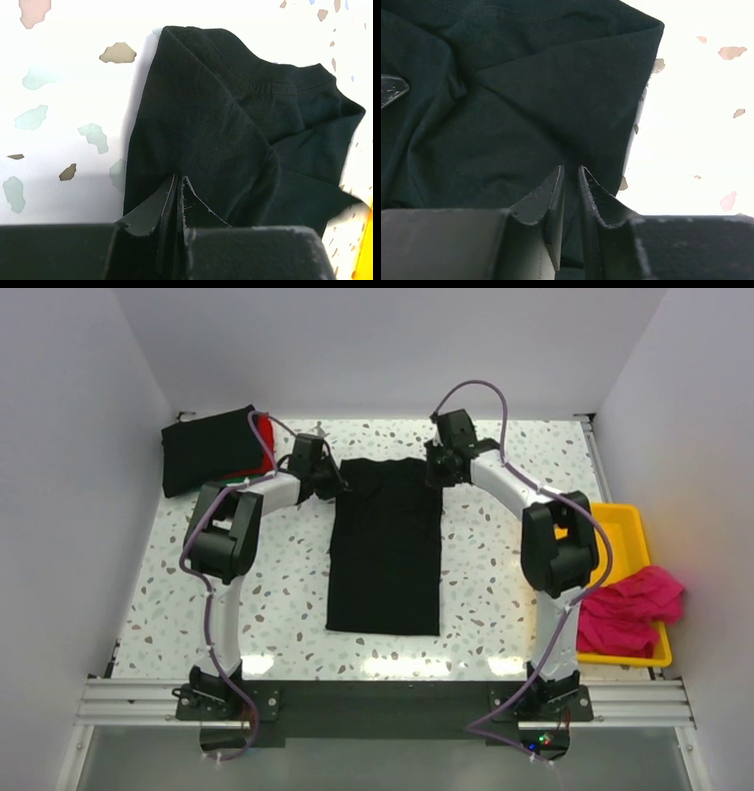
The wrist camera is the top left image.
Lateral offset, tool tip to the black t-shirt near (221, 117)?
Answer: 3.0 centimetres right.
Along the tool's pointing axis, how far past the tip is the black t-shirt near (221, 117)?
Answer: About 3.5 centimetres.
